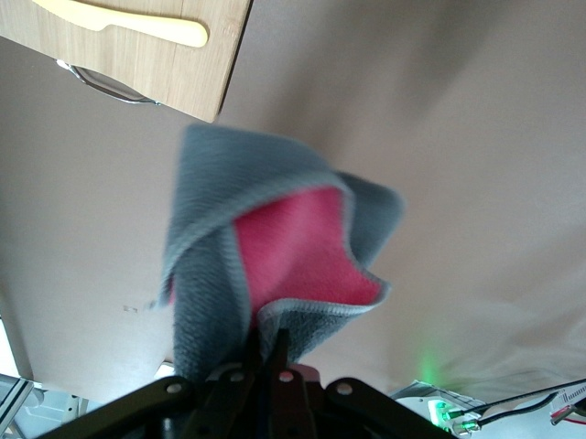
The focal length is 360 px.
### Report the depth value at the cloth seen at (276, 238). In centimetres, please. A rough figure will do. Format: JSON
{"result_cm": 19}

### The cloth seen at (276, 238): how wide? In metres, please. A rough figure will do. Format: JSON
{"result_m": 0.13}

